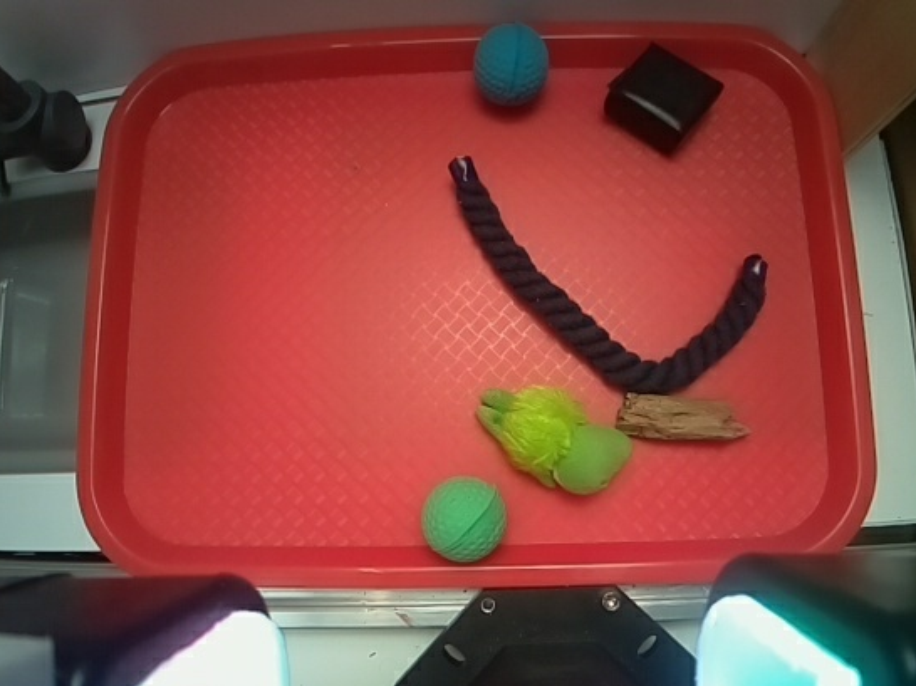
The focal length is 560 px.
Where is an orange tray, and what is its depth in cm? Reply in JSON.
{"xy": [265, 336], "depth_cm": 30.8}
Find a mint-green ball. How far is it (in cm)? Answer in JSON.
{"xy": [465, 517], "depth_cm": 26.4}
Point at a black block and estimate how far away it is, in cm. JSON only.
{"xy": [660, 96], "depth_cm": 29.7}
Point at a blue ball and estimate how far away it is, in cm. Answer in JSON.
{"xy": [514, 64], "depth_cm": 29.6}
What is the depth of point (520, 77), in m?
0.298
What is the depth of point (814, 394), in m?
0.300
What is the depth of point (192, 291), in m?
0.311
